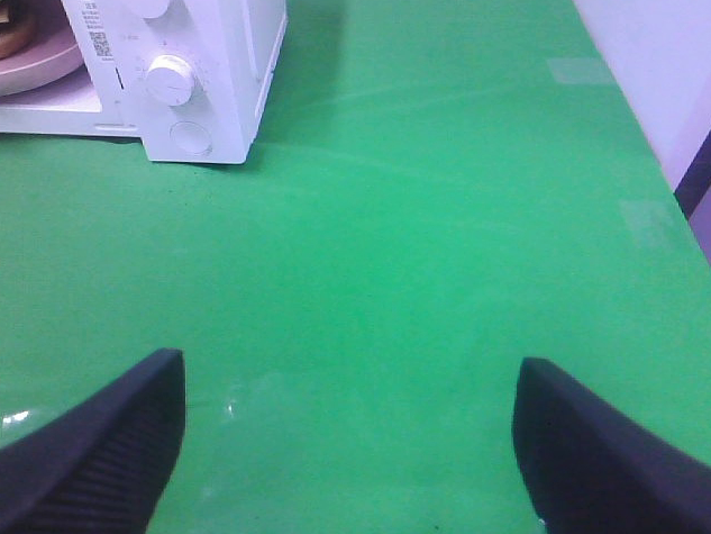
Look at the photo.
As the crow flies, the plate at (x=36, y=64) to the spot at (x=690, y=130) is 24.0 inches.
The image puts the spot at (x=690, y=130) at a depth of 20.7 inches.
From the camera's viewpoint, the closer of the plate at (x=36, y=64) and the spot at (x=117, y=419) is the spot at (x=117, y=419).
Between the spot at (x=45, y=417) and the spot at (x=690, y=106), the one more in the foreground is the spot at (x=45, y=417).
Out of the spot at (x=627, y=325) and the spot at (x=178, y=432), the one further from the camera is the spot at (x=627, y=325).
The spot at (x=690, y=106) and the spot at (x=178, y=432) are 22.3 inches apart.
